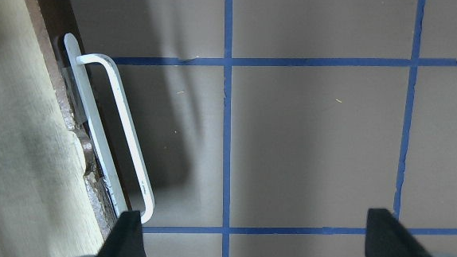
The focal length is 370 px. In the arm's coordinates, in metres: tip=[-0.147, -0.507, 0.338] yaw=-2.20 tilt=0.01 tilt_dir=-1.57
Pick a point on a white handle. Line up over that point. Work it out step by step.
White handle: at (78, 60)
Going straight down, the gripper lands at: (239, 106)
Gap right in the image ≈ -0.141 m
Gap up in the image ≈ 0.064 m
Image right, in the arm's axes = (cos(yaw), sin(yaw)) = (cos(-2.20), sin(-2.20)) = (-0.589, -0.808)
Image up, in the arm's axes = (-sin(yaw), cos(yaw)) = (0.808, -0.589)
Move = gap right × image right + gap up × image up = -0.141 × (-0.589, -0.808) + 0.064 × (0.808, -0.589) = (0.135, 0.076) m
New position = tip + move = (-0.147, -0.507) + (0.135, 0.076) = (-0.012, -0.431) m
Distance to move = √(0.135² + 0.076²) = 0.155 m
Lined up already (within 0.02 m)? 0.155 ≥ 0.02, so no
